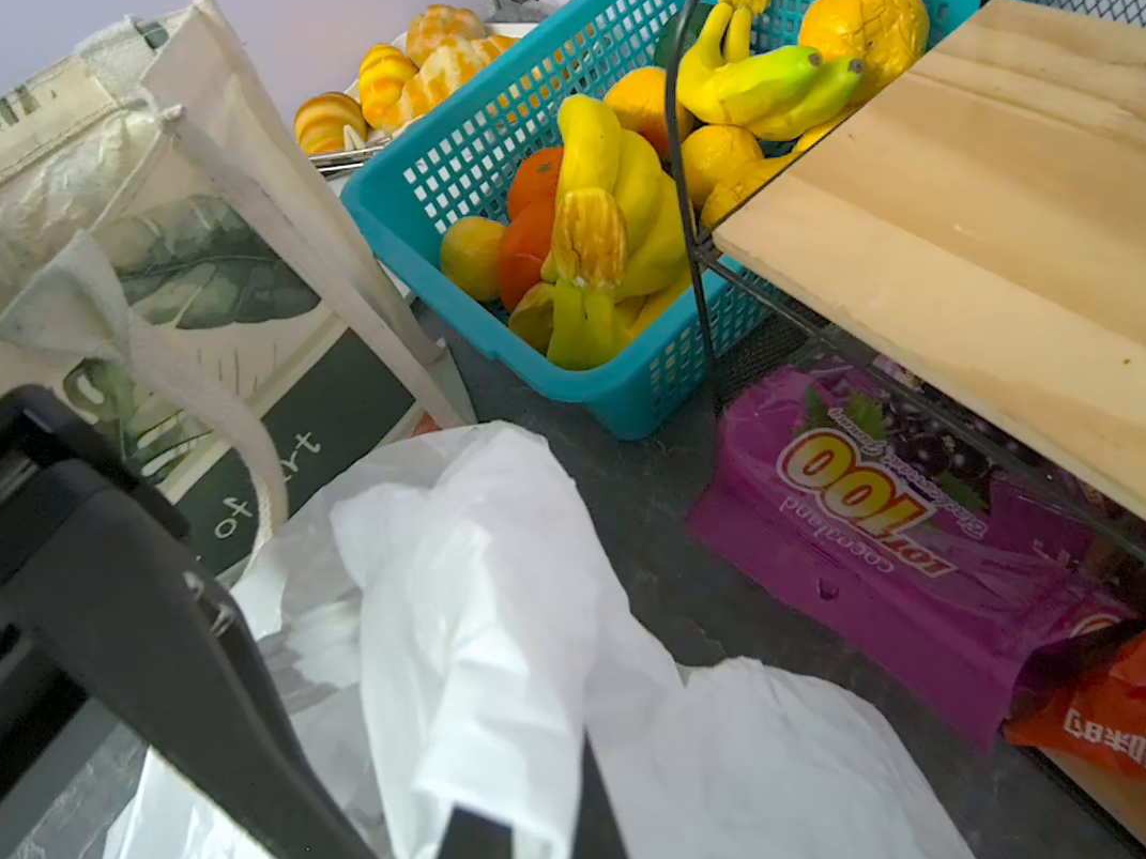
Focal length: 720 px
The real-world distance between the purple snack bag near (873, 522) and the teal basket near (439, 179) is approximately 35 centimeters.
The width across the purple snack bag works out to 8 centimeters.
In the depth comparison of the purple snack bag and the teal basket, the closer one is the purple snack bag.
